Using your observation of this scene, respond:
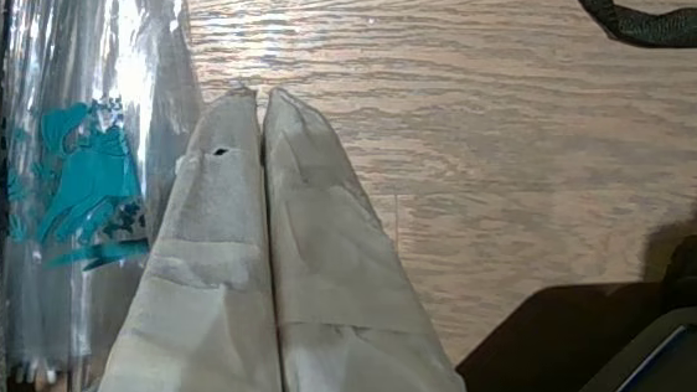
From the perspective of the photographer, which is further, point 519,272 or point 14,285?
point 519,272

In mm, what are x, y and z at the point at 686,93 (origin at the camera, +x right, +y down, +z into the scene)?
(227, -73, 614)

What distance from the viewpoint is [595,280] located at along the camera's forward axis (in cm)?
61.9

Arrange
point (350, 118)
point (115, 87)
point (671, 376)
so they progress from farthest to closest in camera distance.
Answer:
point (350, 118) → point (115, 87) → point (671, 376)

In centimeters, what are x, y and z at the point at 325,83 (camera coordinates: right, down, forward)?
(-1.9, -8.0, 57.2)

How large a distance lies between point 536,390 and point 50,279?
1.162 feet

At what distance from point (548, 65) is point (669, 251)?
0.157m

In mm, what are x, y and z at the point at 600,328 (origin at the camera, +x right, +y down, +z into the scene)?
(170, 91, 620)

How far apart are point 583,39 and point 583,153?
0.079 m

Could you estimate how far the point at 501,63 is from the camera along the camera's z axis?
59.1cm

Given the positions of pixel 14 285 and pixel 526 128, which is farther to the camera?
pixel 526 128

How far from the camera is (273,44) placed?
0.564 meters

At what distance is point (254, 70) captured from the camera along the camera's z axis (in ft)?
1.853

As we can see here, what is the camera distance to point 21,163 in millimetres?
462

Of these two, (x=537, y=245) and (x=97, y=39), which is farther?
(x=537, y=245)

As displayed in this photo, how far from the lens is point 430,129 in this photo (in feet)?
1.928

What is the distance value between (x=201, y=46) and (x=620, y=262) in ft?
1.091

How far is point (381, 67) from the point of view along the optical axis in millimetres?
577

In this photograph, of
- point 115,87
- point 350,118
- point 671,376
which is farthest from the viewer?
point 350,118

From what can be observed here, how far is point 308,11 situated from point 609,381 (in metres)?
0.299

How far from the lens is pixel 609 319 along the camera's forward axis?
24.41 inches

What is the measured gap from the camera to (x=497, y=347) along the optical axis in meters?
0.611

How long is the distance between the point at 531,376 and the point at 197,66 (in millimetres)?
323
